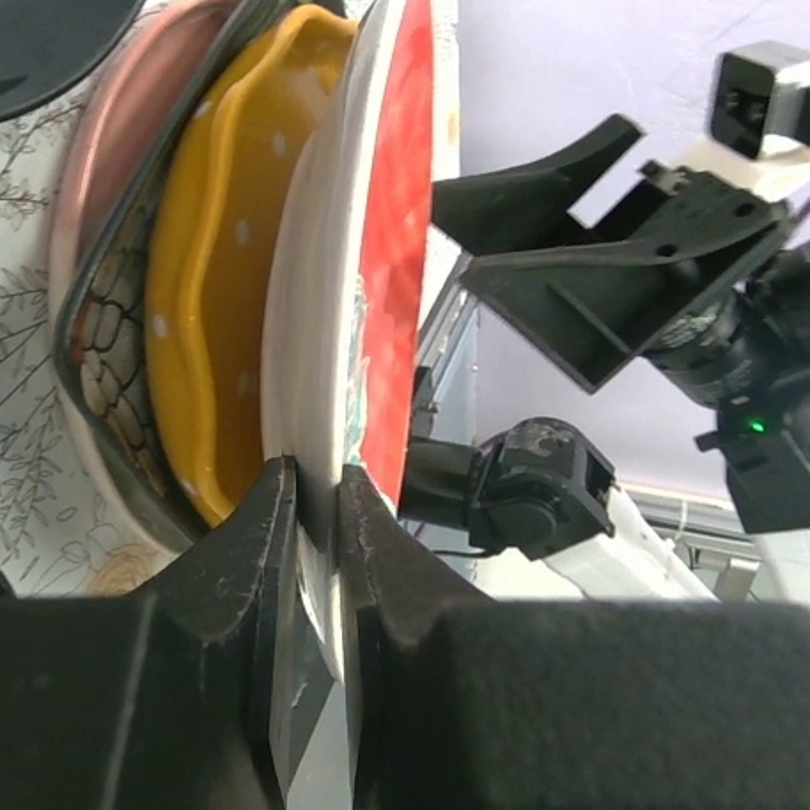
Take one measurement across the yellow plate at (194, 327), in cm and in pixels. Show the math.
True span ≈ 12.8 cm
Opposite edges: (179, 480), (277, 26)
Span in the image = sqrt((277 - 179)^2 + (480 - 26)^2) = 464 px
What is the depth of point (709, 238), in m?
0.268
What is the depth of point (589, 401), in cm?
75.6
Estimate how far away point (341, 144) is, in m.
0.131
